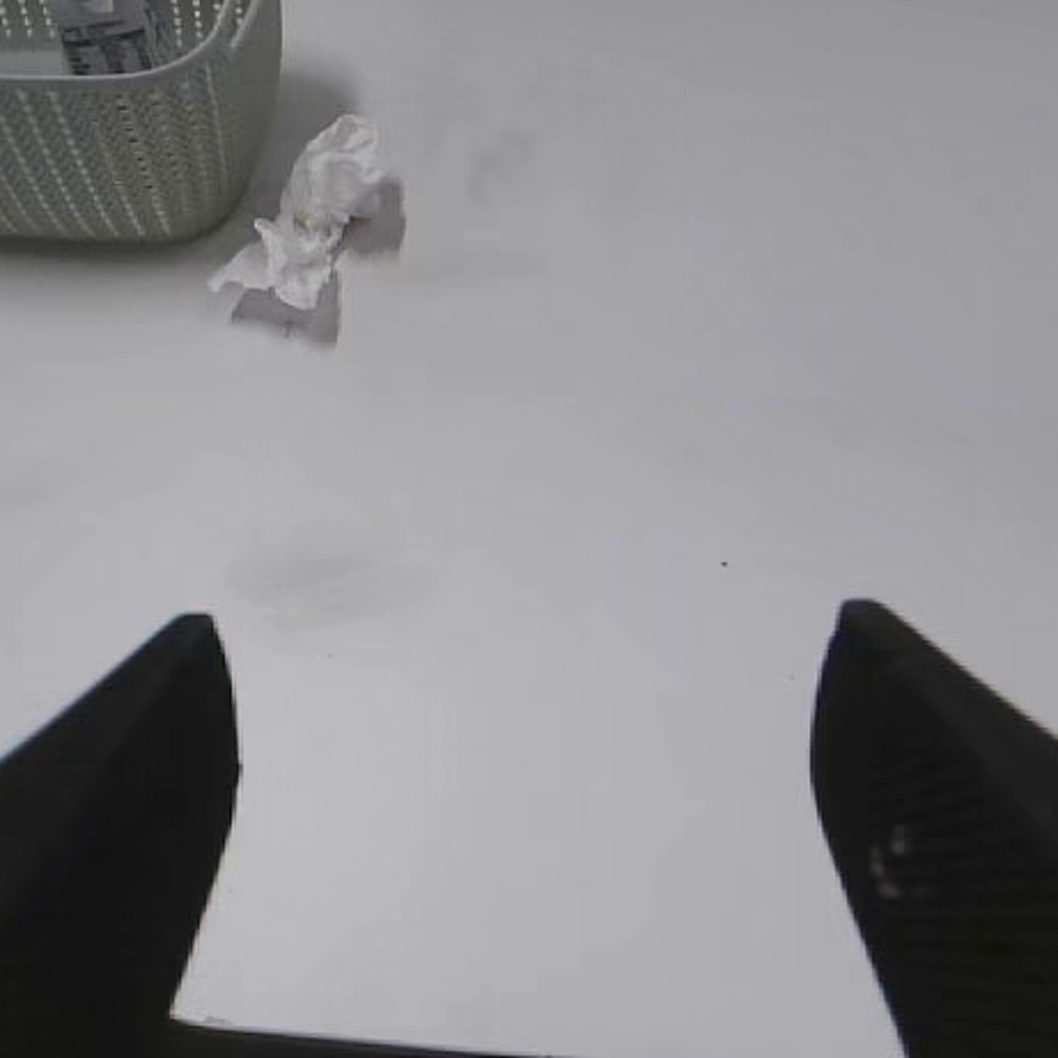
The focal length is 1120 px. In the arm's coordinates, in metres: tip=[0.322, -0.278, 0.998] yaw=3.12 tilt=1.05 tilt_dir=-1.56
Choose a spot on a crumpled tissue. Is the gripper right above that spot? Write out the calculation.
Crumpled tissue: at (310, 232)
Where the gripper would land: (570, 1039)
Gap right in the image: about -0.093 m
Gap up in the image: about 0.292 m
Image right, in the arm's axes = (cos(yaw), sin(yaw)) = (cos(3.12), sin(3.12)) = (-1.000, 0.022)
Image up, in the arm's axes = (-sin(yaw), cos(yaw)) = (-0.022, -1.000)
Move = gap right * image right + gap up * image up = -0.093 * (-1.000, 0.022) + 0.292 * (-0.022, -1.000) = (0.087, -0.294) m
New position = tip + move = (0.322, -0.278) + (0.087, -0.294) = (0.409, -0.572) m
Length of the move = sqrt(0.087^2 + (-0.294)^2) = 0.307 m
Lined up (within 0.02 m)? 0.307 >= 0.02, so no
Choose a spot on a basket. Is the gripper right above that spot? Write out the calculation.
Basket: at (58, 129)
Where the gripper would land: (570, 1039)
Gap right in the image: about -0.169 m
Gap up in the image: about 0.283 m
Image right, in the arm's axes = (cos(yaw), sin(yaw)) = (cos(3.12), sin(3.12)) = (-1.000, 0.022)
Image up, in the arm's axes = (-sin(yaw), cos(yaw)) = (-0.022, -1.000)
Move = gap right * image right + gap up * image up = -0.169 * (-1.000, 0.022) + 0.283 * (-0.022, -1.000) = (0.163, -0.287) m
New position = tip + move = (0.322, -0.278) + (0.163, -0.287) = (0.485, -0.565) m
Length of the move = sqrt(0.163^2 + (-0.287)^2) = 0.330 m
Lined up (within 0.02 m)? 0.330 >= 0.02, so no
